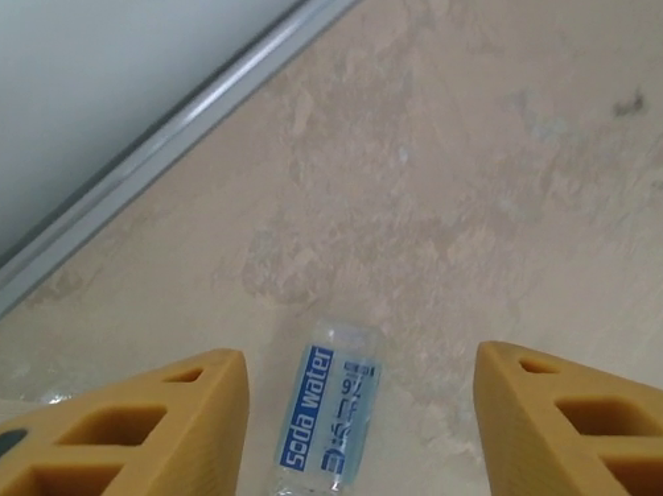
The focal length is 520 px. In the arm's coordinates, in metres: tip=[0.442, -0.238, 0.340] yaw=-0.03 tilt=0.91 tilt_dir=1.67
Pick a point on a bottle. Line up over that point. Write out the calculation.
Bottle: pixel (326, 416)
Going straight down, the gripper lands at: (425, 410)
Error right in the picture ≈ -0.061 m
Error up in the picture ≈ -0.005 m
Picture right, in the arm's axes = (cos(yaw), sin(yaw)) = (cos(-0.03), sin(-0.03)) = (1.000, -0.030)
Picture up, in the arm's axes = (-sin(yaw), cos(yaw)) = (0.030, 1.000)
Move = error right · picture right + error up · picture up = -0.061 · (1.000, -0.030) + (-0.005) · (0.030, 1.000) = (-0.061, -0.003) m
Target = tip + move = (0.442, -0.238) + (-0.061, -0.003) = (0.381, -0.241) m
Distance to move = √((-0.061)² + (-0.003)²) = 0.061 m
Lined up before the move (within 0.02 m)? 0.061 ≥ 0.02, so no
